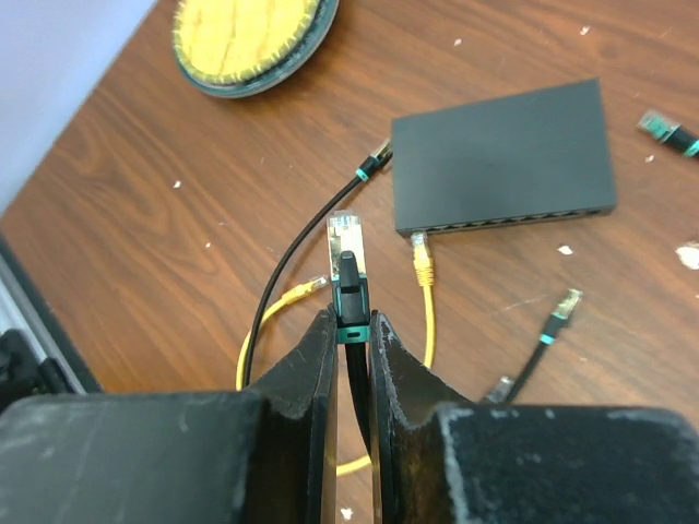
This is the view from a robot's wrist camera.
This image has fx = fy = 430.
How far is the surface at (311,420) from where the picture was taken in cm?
6.9 centimeters from the camera.
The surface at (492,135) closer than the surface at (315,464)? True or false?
false
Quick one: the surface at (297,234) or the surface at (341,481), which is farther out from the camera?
The surface at (297,234) is the more distant one.
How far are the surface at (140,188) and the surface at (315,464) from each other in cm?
Close to 50.4 centimeters.
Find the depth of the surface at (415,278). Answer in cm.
Its depth is about 35.9 centimeters.
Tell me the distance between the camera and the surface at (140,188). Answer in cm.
49.3 centimeters, roughly.
